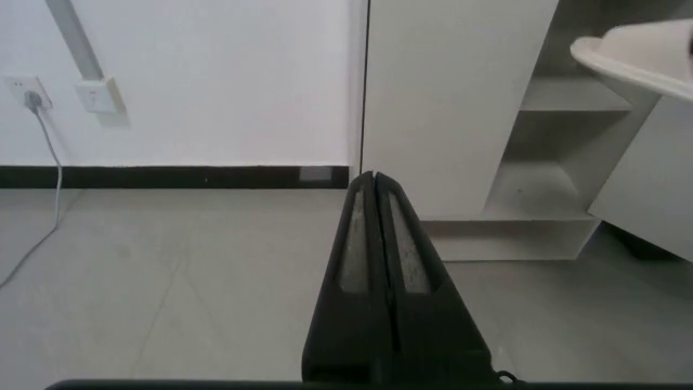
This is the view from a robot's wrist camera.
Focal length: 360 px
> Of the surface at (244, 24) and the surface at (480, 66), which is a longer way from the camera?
surface at (244, 24)
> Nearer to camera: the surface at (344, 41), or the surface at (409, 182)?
surface at (409, 182)
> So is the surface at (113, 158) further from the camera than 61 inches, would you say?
No
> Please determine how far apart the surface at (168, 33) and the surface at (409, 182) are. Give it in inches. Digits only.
20
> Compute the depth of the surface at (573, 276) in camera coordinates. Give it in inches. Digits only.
27
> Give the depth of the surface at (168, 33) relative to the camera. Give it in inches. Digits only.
25
